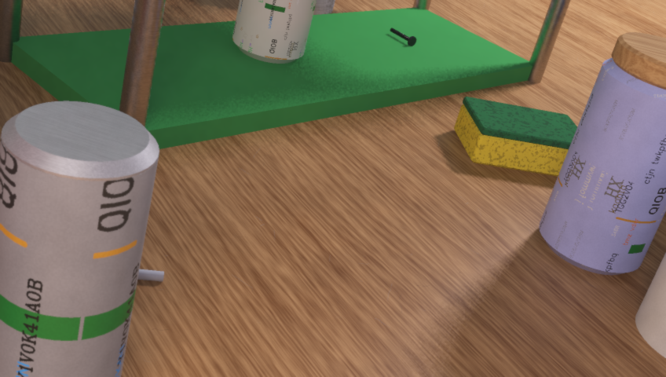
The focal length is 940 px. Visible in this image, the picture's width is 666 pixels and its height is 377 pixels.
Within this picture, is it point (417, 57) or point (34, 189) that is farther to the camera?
point (417, 57)

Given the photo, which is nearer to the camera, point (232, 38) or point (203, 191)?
point (203, 191)

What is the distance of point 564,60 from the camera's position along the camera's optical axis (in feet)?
3.34

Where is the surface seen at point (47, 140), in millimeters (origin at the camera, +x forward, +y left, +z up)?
(310, 94, 16)

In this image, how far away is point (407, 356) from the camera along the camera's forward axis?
1.576ft

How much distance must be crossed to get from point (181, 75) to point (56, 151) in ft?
1.29

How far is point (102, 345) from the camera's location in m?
0.34

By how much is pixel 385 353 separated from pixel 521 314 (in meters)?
0.10

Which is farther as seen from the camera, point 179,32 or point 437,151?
point 179,32

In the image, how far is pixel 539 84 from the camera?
3.037 feet

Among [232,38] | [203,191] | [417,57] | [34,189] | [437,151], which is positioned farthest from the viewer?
[417,57]

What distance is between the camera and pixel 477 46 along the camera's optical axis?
0.93m

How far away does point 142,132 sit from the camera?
1.087 feet

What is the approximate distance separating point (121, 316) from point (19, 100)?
328 millimetres

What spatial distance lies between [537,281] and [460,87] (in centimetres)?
30.3

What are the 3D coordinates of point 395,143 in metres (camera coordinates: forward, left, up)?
(0.715, -0.048, 0.034)

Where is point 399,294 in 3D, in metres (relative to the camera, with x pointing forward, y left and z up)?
(0.530, -0.038, -0.060)

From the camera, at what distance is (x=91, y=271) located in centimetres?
32.2

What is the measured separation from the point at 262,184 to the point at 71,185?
30.5cm

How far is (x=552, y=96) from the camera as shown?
0.90 metres

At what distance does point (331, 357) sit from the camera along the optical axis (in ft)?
1.52

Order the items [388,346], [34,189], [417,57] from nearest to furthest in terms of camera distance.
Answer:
[34,189] → [388,346] → [417,57]

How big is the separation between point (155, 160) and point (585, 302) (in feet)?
1.11
